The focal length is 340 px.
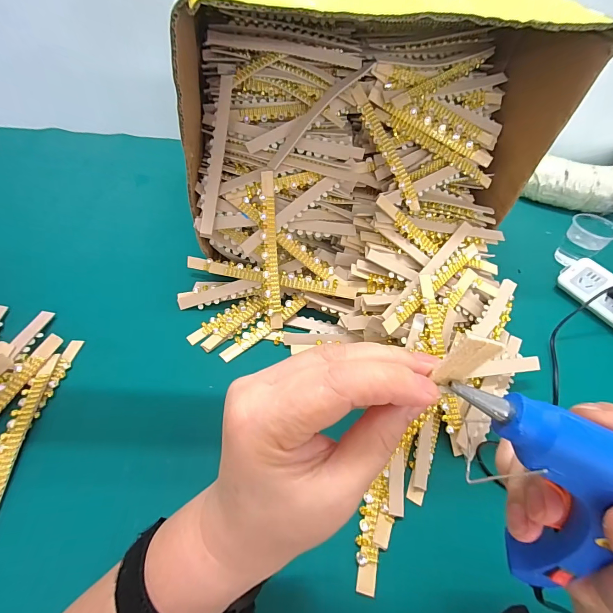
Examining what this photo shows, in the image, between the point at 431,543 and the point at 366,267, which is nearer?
the point at 431,543

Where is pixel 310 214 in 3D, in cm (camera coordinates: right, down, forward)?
(0.6, -12.2, 44.6)

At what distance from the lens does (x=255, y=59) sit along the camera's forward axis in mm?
440

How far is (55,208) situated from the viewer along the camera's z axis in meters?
0.621

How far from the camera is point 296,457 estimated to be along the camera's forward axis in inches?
4.86

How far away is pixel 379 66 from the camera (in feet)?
1.493

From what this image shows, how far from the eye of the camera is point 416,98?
46.4 centimetres

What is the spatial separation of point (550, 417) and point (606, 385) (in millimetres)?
481

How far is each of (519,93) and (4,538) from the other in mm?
813

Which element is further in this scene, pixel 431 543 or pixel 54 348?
pixel 54 348

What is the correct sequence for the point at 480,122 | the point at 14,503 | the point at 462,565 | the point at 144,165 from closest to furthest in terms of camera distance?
the point at 462,565 → the point at 14,503 → the point at 480,122 → the point at 144,165

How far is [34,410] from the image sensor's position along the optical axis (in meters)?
0.356

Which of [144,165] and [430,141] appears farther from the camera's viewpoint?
[144,165]

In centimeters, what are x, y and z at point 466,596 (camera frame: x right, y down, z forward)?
(13.5, 24.5, 28.5)

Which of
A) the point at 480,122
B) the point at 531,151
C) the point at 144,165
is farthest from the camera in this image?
the point at 144,165

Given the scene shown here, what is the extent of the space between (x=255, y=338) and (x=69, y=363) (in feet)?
0.721

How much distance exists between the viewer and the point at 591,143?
82.4cm

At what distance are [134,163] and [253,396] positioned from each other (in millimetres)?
769

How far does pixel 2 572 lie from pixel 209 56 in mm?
653

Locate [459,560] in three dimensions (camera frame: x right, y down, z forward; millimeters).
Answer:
(136, 225, 299)

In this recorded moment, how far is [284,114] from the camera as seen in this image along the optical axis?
47.6cm

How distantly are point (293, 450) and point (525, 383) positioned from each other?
417 mm

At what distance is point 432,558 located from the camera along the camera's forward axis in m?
0.303
